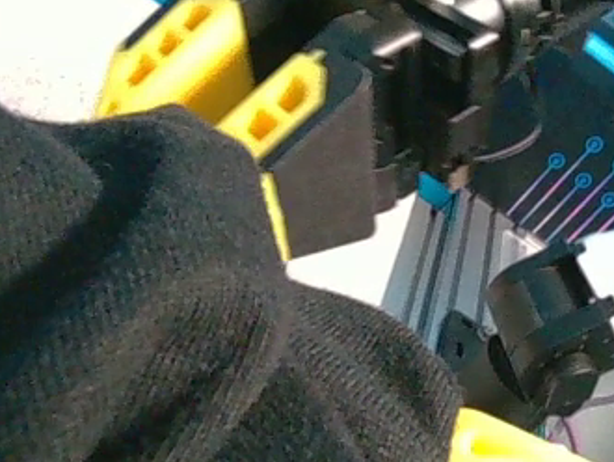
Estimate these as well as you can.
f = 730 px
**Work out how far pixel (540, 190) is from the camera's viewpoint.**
About 74.9 centimeters.

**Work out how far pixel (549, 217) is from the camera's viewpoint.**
About 76.0 centimeters.

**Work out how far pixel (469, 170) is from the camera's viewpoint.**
About 23.1 centimeters.

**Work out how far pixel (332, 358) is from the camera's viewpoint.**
About 7.4 centimeters.

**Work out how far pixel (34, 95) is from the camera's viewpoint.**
About 53.6 centimeters.

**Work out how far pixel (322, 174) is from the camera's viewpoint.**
About 19.6 centimeters.

